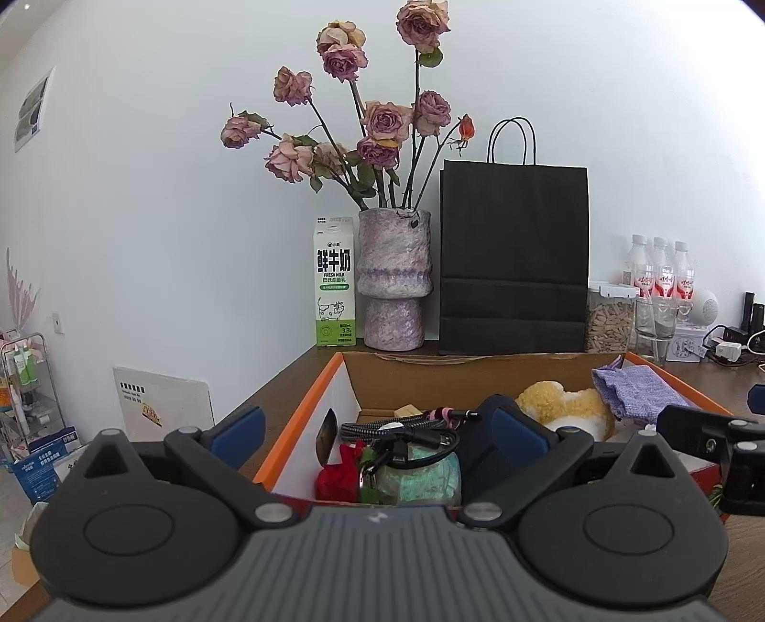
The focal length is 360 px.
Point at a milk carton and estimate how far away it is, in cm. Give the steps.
Position in the image: (333, 266)
Edge pixels: (333, 218), (335, 345)
Span in pixels = √((335 - 333)² + (345 - 218)²) = 127 px
Physical span ≈ 23.1 cm
Distance = focal length × physical span / span in pixels = 360 × 23.1 / 127 = 65.5 cm
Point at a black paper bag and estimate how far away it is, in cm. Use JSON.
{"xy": [514, 225], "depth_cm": 54.1}
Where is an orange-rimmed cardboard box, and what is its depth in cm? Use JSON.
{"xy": [359, 385], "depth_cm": 36.8}
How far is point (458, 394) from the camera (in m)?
0.361
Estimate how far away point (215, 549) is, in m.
0.045
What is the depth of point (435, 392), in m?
0.363
